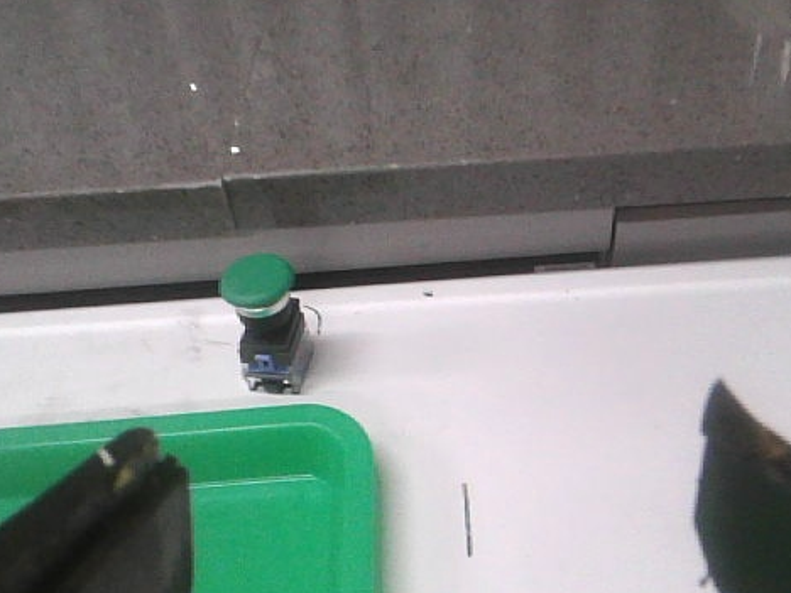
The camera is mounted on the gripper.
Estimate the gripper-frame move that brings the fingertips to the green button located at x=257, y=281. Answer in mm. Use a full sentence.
Shift 87 millimetres to the left, 90 millimetres down and 292 millimetres forward.

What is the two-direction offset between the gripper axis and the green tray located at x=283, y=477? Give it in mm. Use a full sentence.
The gripper should go 73 millimetres to the left and 179 millimetres down.

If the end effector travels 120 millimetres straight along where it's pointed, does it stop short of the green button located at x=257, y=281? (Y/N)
Y

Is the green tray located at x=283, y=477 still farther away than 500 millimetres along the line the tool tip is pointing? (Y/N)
N

